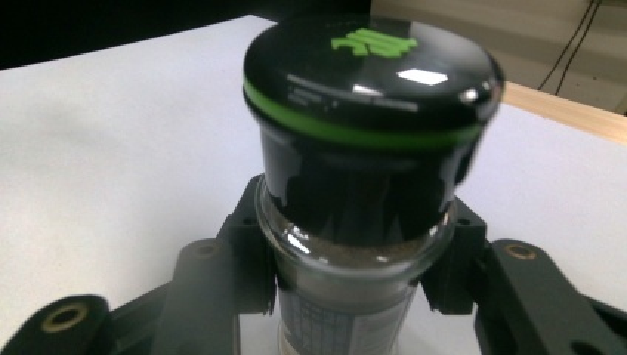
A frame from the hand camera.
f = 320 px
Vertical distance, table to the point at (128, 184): 0.0 centimeters.
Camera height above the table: 12.3 centimeters.
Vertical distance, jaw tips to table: 4.4 centimeters.
